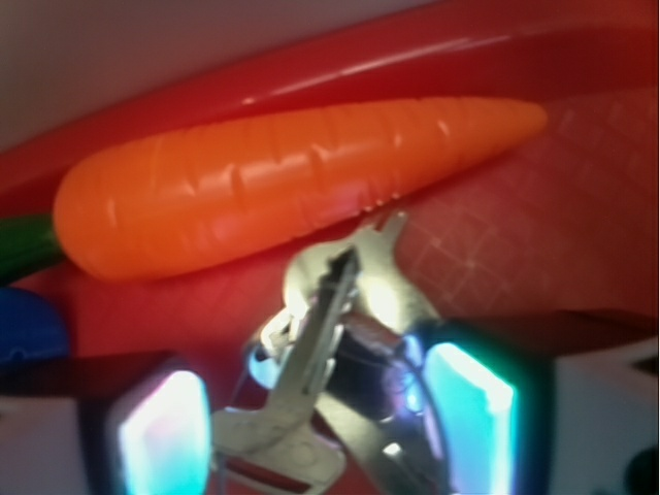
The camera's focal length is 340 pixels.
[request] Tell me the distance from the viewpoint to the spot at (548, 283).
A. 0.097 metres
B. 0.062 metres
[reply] B
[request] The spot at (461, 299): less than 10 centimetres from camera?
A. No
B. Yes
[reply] B
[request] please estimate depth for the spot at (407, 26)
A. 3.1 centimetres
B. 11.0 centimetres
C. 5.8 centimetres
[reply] C
